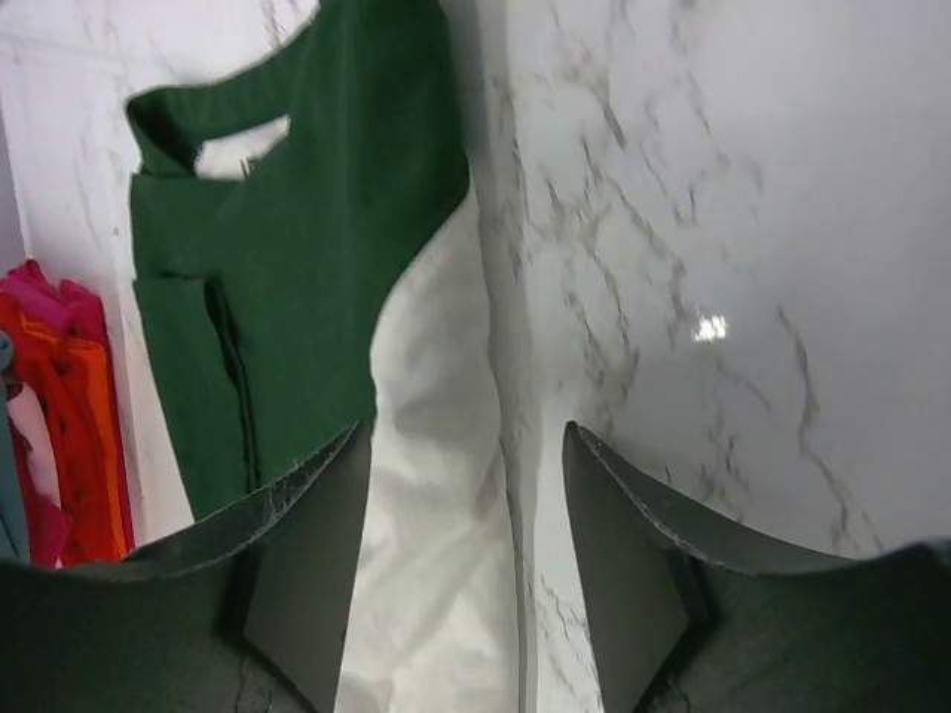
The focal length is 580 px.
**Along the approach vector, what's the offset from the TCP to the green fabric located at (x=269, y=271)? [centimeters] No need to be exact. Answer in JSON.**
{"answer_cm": 10}

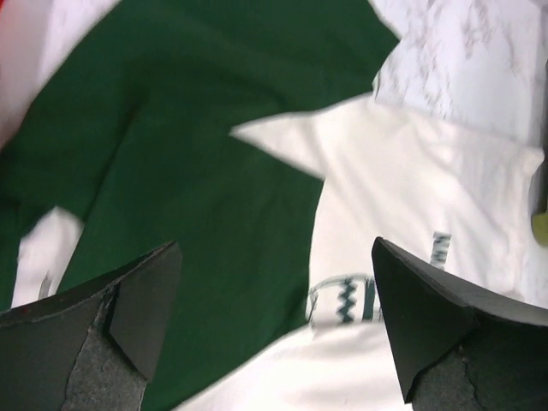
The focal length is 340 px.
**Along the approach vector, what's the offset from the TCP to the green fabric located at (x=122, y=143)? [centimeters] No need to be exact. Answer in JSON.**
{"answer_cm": 12}

